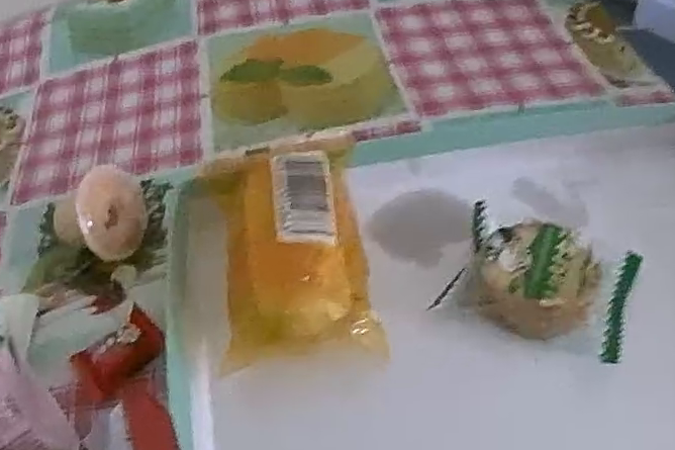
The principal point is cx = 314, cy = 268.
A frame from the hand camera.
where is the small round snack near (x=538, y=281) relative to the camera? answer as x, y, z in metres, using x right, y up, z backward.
(0.087, 0.009, -0.245)

